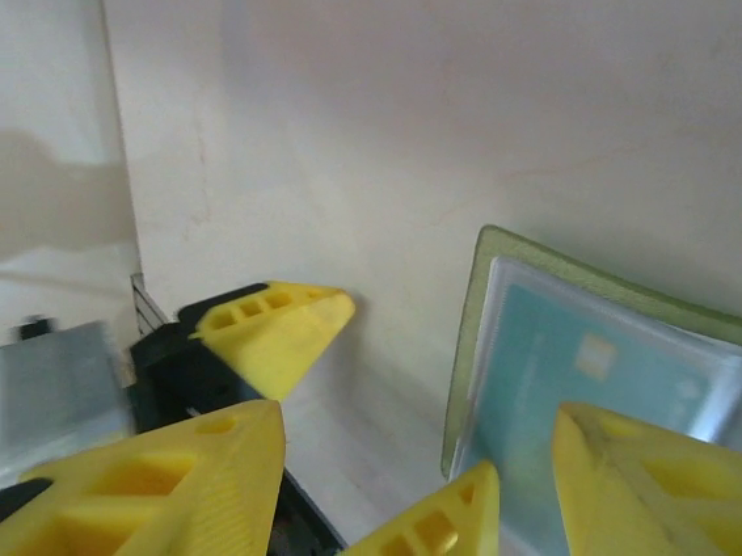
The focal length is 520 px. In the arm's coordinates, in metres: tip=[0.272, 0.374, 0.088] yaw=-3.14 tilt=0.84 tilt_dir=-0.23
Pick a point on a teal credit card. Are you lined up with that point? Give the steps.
Teal credit card: pixel (555, 342)
Going straight down, the gripper lands at: (581, 333)
Error right in the image ≈ -0.007 m
Error up in the image ≈ -0.005 m
Image right, in the arm's axes = (cos(yaw), sin(yaw)) = (cos(-3.14), sin(-3.14)) = (-1.000, -0.002)
Image up, in the arm's axes = (-sin(yaw), cos(yaw)) = (0.002, -1.000)
Move = error right · image right + error up · image up = -0.007 · (-1.000, -0.002) + (-0.005) · (0.002, -1.000) = (0.007, 0.005) m
New position = tip + move = (0.272, 0.374) + (0.007, 0.005) = (0.279, 0.379) m
Length of the move = √(0.007² + 0.005²) = 0.009 m
Lined up (within 0.02 m)? 0.009 < 0.02, so yes
